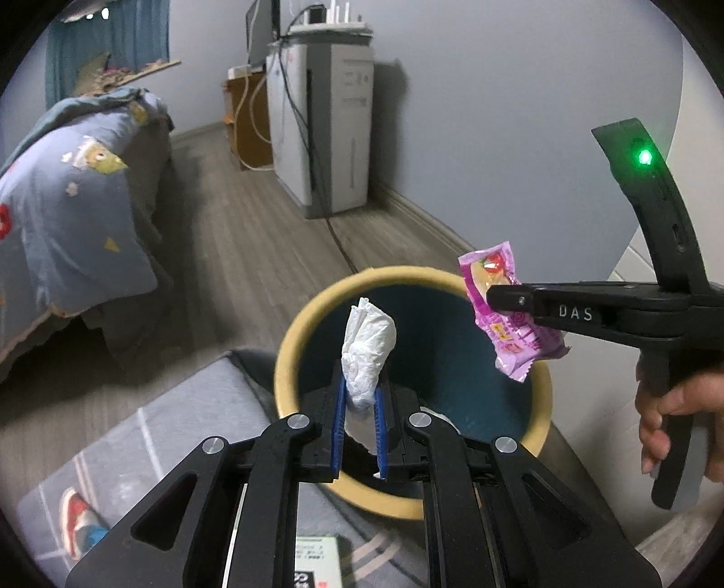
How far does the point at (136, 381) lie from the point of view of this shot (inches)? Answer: The point at (136, 381) sits about 17.5 inches away.
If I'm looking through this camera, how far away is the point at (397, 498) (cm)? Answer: Close to 15.7 centimeters.
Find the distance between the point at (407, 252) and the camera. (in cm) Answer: 77.5 centimeters from the camera.
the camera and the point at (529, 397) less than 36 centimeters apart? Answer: Yes
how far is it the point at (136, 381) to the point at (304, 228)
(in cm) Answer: Estimated: 65.0 centimeters.
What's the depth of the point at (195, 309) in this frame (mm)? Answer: It's roughly 598 millimeters from the lens.
